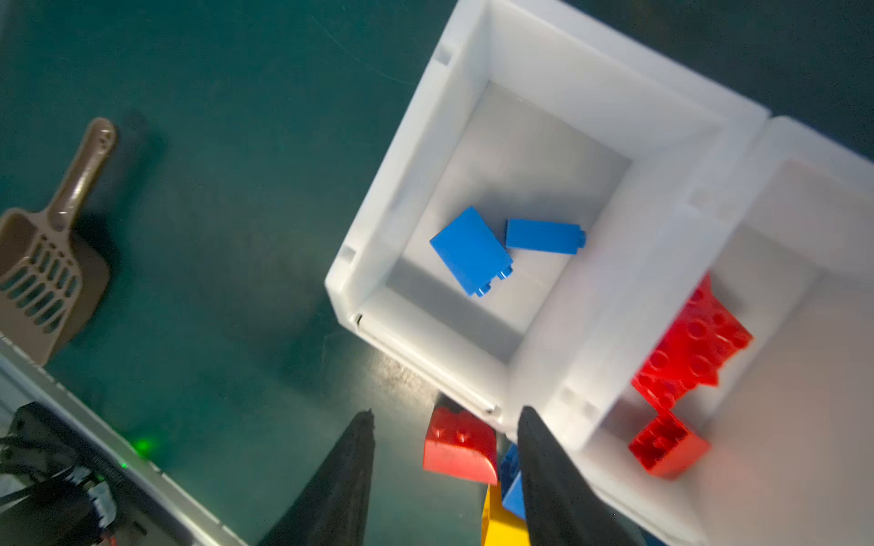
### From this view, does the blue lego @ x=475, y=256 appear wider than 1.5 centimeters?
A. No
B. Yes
B.

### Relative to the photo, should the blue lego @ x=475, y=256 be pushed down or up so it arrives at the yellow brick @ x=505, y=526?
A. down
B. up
A.

